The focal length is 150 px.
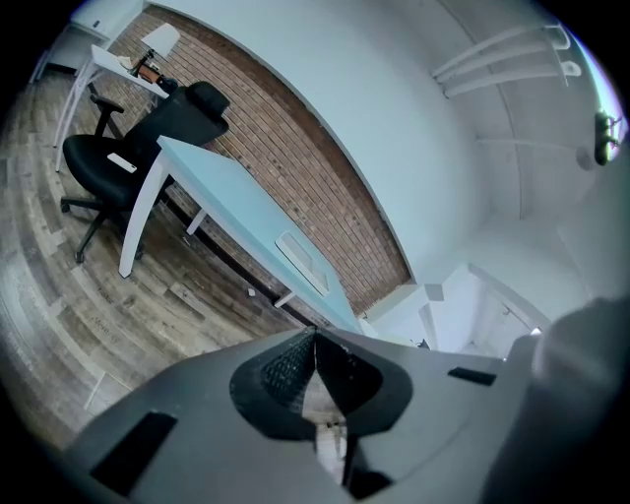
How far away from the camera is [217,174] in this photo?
0.528m

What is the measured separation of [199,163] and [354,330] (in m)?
1.085

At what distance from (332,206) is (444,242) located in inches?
59.39

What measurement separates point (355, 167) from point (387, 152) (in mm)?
311

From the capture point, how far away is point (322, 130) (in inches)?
40.71

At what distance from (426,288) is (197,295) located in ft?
8.076

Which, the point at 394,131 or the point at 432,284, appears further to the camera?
the point at 432,284

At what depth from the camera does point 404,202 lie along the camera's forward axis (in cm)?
123.8

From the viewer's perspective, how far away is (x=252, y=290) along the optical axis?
4.830 feet

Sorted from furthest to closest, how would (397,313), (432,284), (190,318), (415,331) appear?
(415,331), (397,313), (432,284), (190,318)

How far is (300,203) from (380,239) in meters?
0.919

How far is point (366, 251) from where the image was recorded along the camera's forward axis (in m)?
1.559

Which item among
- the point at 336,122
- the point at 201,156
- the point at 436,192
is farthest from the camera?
the point at 436,192

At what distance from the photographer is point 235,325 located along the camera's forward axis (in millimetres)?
1027

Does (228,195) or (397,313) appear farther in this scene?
(397,313)

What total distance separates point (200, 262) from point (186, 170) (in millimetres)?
1002

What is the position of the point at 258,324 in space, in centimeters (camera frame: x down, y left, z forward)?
(65.0, 52.1, 123.1)

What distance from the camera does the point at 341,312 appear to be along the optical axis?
2.421 feet

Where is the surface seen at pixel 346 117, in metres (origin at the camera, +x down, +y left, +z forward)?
(-1.041, -0.241, 0.891)

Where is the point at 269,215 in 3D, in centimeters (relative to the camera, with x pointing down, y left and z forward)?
(-21.6, 26.1, 80.3)

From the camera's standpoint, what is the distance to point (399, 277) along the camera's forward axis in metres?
1.784

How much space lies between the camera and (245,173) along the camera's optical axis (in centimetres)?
98.0

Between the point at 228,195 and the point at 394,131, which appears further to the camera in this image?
the point at 394,131
